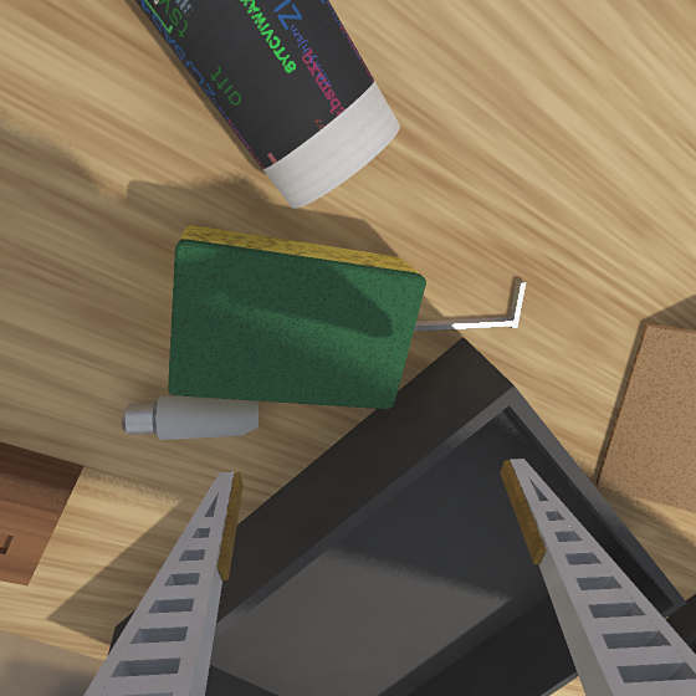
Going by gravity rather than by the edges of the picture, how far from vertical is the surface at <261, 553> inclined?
0°
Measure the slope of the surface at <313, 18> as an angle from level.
36°
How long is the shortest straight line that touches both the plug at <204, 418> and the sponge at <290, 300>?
0.4 inches
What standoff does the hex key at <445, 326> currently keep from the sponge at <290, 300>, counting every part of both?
0.2 inches
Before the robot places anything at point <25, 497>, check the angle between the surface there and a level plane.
0°
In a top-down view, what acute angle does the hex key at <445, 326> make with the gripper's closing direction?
3°
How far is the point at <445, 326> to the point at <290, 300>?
3.1 inches
